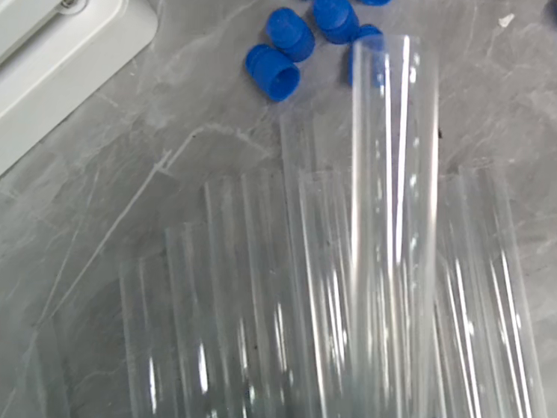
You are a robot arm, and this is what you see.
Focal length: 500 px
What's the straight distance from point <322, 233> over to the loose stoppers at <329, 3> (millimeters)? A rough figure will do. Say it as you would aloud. eighty-one millimetres
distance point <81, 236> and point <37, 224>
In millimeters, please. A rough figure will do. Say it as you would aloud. twenty-two millimetres
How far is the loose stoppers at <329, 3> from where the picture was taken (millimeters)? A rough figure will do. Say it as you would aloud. one hundred eighty-five millimetres
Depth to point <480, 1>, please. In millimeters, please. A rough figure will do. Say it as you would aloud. one hundred seventy-seven millimetres
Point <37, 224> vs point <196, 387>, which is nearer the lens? point <196, 387>
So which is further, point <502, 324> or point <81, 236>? point <81, 236>
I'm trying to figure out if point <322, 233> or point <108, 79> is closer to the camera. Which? point <322, 233>
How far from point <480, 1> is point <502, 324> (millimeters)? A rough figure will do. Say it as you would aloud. one hundred fourteen millimetres
